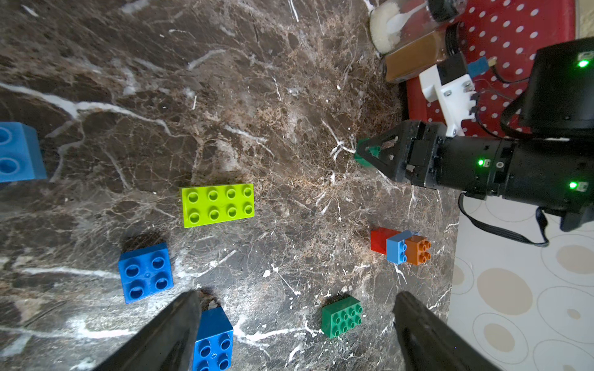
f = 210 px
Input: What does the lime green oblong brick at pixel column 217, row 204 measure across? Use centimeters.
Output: 3.1 centimeters wide.
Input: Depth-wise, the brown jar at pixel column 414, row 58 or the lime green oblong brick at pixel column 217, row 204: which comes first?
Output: The lime green oblong brick sits closer.
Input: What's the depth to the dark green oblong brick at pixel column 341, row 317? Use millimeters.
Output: Roughly 293 millimeters from the viewpoint.
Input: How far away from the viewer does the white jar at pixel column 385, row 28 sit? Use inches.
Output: About 12.6 inches from the camera.
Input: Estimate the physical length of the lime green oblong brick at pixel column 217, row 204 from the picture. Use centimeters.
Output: It's about 6.3 centimeters long.
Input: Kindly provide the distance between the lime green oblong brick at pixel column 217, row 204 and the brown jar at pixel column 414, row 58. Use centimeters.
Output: They're about 34.7 centimeters apart.
